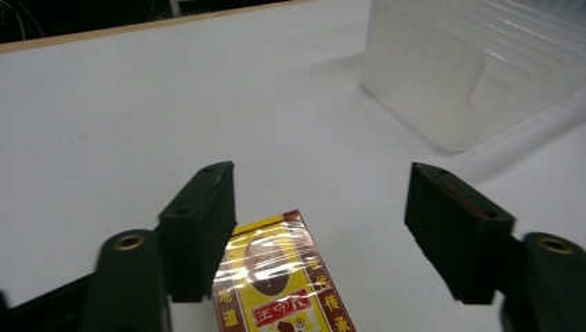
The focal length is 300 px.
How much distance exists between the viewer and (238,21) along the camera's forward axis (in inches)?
15.98

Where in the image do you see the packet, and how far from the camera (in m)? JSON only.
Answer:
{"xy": [279, 284], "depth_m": 0.156}

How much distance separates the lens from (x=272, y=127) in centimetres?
26.7

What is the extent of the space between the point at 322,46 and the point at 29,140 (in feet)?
1.016

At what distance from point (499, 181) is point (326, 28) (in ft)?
0.937

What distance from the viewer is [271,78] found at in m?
0.318

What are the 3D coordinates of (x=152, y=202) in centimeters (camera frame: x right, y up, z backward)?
(-9.8, -2.5, -20.9)

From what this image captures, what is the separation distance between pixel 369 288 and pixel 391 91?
0.176 m

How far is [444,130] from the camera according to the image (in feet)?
0.792

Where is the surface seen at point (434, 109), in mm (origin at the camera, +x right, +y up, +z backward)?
(113, 45, -239)

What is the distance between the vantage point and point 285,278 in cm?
15.8

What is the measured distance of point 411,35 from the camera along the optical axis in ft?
0.755

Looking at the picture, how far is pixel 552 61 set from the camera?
0.298 meters

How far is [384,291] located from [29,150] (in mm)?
282

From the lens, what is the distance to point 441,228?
0.083 metres

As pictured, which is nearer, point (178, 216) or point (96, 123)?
point (178, 216)

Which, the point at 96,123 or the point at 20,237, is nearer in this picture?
the point at 20,237

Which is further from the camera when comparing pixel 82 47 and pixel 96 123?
pixel 82 47
